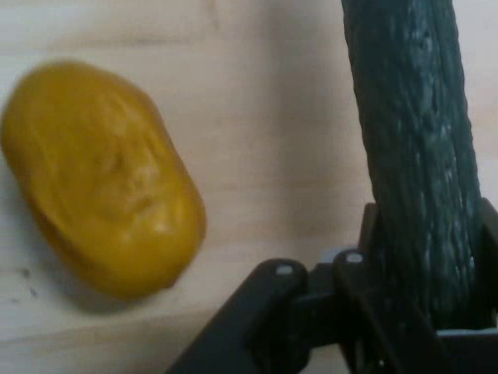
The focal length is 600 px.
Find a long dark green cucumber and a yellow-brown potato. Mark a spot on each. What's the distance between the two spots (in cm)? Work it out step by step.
Long dark green cucumber: pixel (400, 21), depth ≈ 15.5 cm
Yellow-brown potato: pixel (114, 200), depth ≈ 19.2 cm
Gap across the image ≈ 9.9 cm
Depth gap = 19.2 − 15.5 = 3.7 cm
Straight-line distance = √(gap across the image² + depth gap²) = √(9.9² + 3.7²) = 10.6 cm
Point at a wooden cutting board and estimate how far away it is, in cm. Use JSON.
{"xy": [212, 8], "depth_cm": 27.6}
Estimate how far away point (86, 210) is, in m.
0.190
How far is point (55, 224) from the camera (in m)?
0.189
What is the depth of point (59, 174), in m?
0.193
